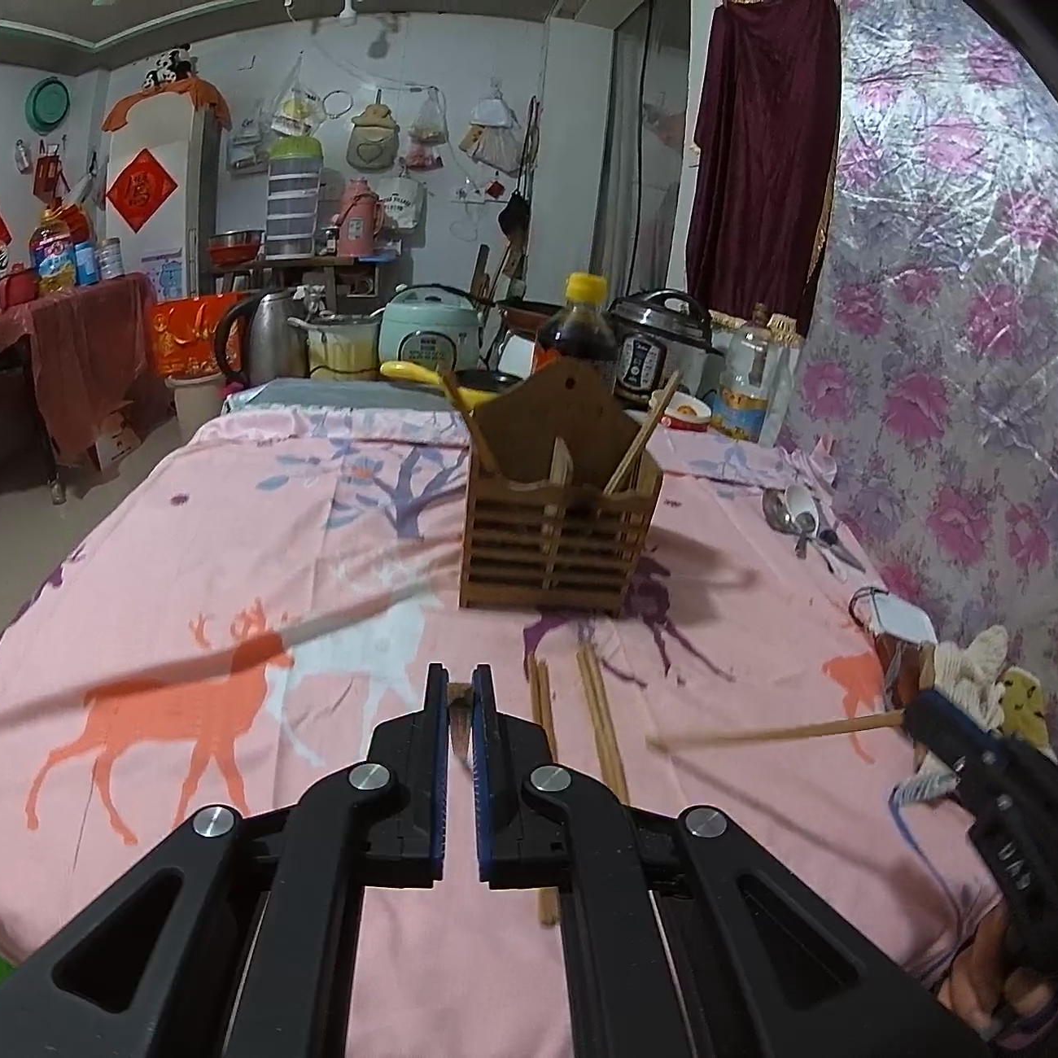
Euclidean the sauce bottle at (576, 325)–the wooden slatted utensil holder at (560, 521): 6.5 inches
